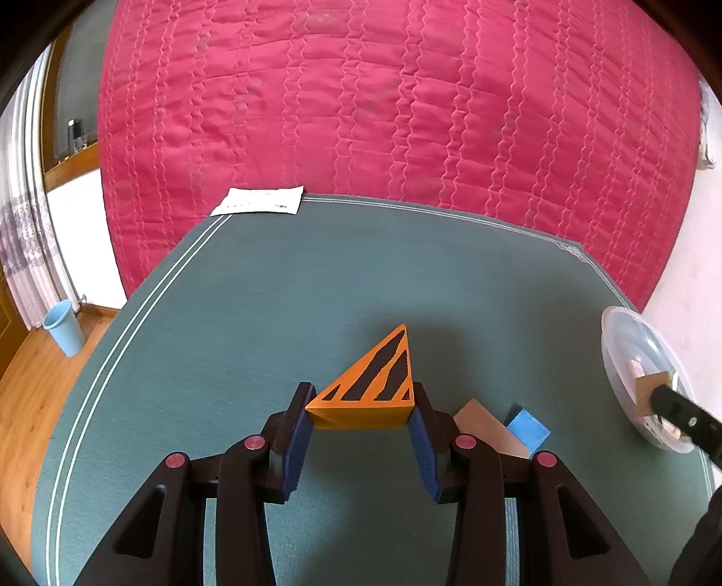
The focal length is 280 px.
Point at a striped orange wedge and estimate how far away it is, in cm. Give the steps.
Pixel: (374, 382)
Endpoints: (351, 366), (403, 426)
Apparent size = √((403 − 351)² + (426 − 366)²) = 79 px
Physical size ≈ 3.2 cm
Distance = focal length × physical size ÷ apparent size = 280 × 3.2 ÷ 79 = 11.3 cm
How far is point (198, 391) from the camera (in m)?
0.17
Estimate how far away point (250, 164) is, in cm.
43.7
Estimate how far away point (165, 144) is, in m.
0.39
